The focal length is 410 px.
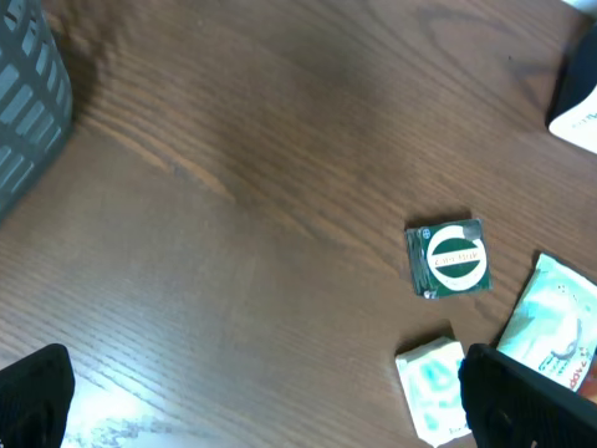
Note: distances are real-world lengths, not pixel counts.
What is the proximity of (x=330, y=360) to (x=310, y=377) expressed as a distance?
0.074 ft

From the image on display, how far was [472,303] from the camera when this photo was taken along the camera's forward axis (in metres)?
0.389

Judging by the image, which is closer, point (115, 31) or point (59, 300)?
point (59, 300)

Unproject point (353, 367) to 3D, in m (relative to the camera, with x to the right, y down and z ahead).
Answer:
(0.047, 0.124, 0.354)

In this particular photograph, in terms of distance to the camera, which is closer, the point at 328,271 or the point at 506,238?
the point at 328,271

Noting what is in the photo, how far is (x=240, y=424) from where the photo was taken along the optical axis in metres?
0.325

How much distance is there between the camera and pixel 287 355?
341 mm

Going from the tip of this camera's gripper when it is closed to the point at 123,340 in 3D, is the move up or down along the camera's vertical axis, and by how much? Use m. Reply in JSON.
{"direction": "down", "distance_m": 0.059}

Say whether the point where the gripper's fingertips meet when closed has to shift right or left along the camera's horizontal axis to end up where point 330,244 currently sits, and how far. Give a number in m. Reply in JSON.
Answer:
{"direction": "right", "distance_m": 0.037}

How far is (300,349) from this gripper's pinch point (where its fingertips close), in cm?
26.0

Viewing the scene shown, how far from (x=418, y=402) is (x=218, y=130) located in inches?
11.17

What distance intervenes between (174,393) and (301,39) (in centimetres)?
33.0

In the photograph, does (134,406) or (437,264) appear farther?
(437,264)

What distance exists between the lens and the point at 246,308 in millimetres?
337

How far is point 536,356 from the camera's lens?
36.0 cm

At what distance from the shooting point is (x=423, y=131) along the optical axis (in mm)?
397

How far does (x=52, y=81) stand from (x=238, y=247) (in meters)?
0.181

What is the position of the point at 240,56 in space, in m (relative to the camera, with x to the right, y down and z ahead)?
(-0.053, -0.151, 0.360)

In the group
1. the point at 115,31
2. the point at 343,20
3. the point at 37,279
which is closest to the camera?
the point at 37,279

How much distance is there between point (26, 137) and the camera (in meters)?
0.248

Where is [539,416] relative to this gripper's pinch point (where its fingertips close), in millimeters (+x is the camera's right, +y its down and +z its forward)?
(50, -2, -24)

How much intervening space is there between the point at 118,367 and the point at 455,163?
35.1 cm

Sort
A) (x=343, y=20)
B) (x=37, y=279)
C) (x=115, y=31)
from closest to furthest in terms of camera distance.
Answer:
(x=37, y=279), (x=115, y=31), (x=343, y=20)

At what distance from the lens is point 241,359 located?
1.086 ft

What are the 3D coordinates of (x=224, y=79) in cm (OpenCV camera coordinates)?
(-6.6, -12.9, 35.4)

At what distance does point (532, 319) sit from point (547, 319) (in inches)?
0.45

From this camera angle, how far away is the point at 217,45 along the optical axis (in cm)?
35.6
